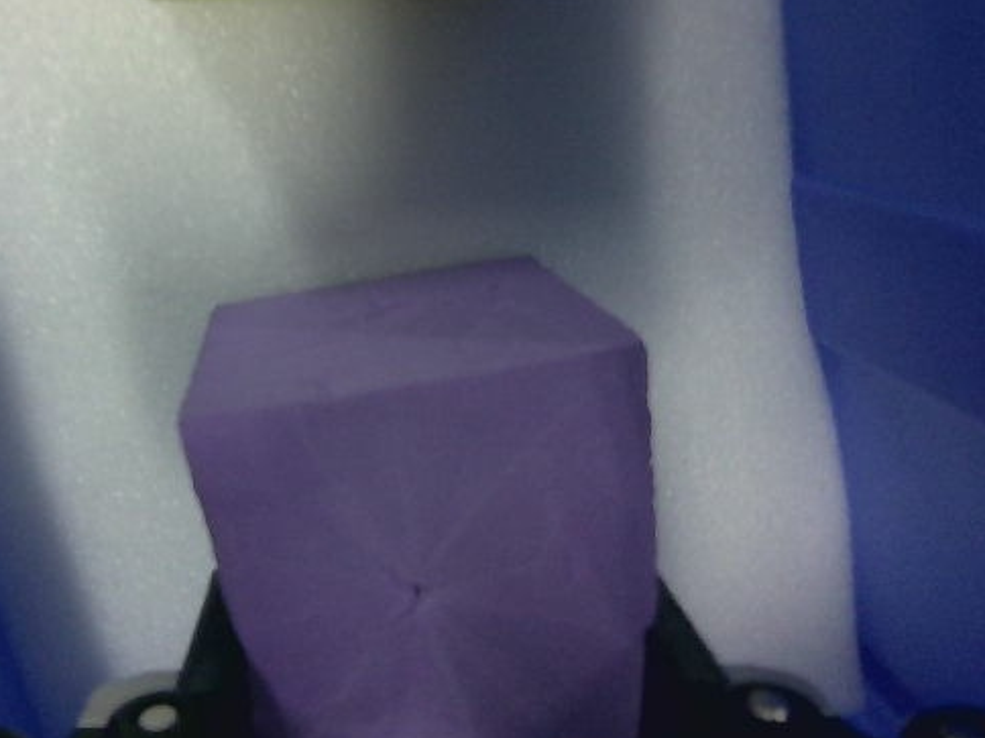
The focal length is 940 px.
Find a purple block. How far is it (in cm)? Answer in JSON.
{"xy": [418, 448], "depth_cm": 12.2}
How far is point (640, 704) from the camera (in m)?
0.12
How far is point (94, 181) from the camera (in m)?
0.18
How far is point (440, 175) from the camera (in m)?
0.18
